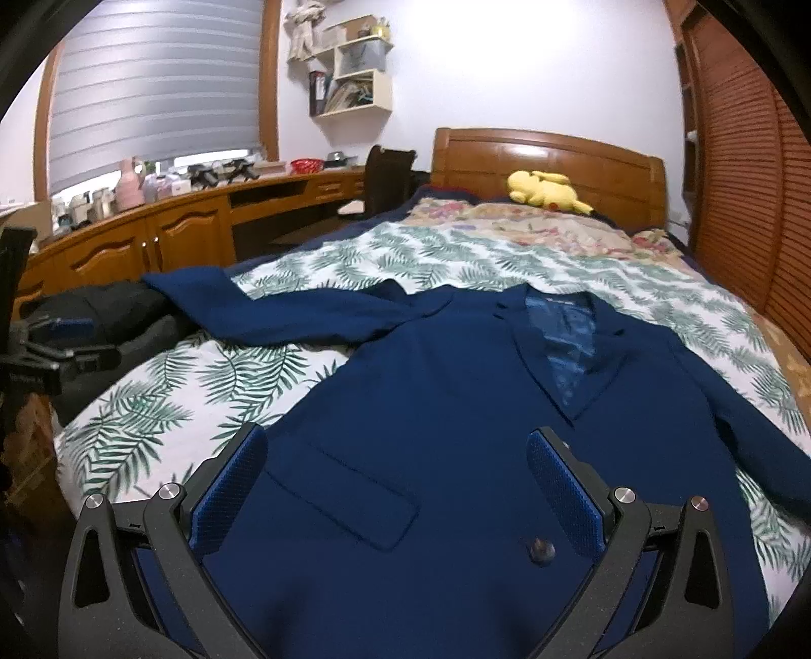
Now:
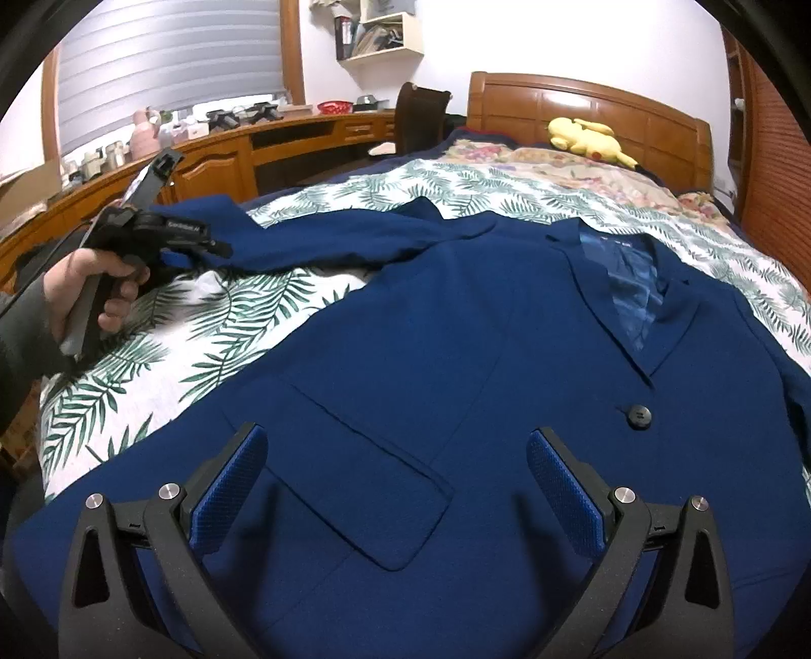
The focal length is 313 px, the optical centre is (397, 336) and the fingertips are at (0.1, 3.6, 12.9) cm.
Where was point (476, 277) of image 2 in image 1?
[434, 353]
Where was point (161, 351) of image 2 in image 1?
[184, 412]
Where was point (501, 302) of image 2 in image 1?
[452, 372]
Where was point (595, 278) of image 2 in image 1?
[533, 341]
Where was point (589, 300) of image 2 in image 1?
[527, 361]
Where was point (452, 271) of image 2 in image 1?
[415, 347]
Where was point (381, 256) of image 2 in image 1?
[359, 336]
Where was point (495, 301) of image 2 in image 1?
[449, 371]
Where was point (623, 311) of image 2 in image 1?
[557, 367]
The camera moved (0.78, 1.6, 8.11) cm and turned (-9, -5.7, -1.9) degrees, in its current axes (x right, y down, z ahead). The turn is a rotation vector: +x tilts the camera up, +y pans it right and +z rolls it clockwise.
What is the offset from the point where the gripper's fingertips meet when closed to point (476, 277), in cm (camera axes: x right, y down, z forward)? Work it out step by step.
In image 1: (434, 353)
Lens distortion: too large to triangulate
Depth ≈ 25.6 cm
Right of the camera ≈ 6.7 cm
Down from the camera ≈ -5.0 cm
From the fingertips = (right, down, depth) − fingertips = (6.7, -5.0, 25.6) − (0.1, 3.6, 12.9) = (6.6, -8.6, 12.7) cm
Is that point where the fingertips would close? no
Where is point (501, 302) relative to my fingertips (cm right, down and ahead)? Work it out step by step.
In image 1: (452, 372)
Lens distortion: too large to triangulate
Depth ≈ 23.6 cm
Right of the camera ≈ 8.2 cm
Down from the camera ≈ -2.7 cm
From the fingertips = (right, down, depth) − fingertips = (8.2, -2.7, 23.6) − (0.1, 3.6, 12.9) = (8.1, -6.3, 10.7) cm
Is that point where the fingertips would close? no
